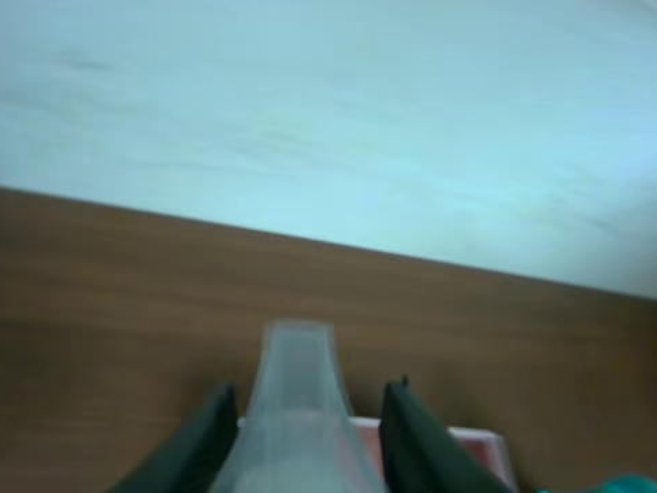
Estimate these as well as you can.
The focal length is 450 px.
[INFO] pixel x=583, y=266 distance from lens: 69.4 centimeters.
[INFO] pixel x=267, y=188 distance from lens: 50.5 centimeters.
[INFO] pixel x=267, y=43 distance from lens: 37.3 centimeters.
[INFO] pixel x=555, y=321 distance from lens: 66.1 centimeters.
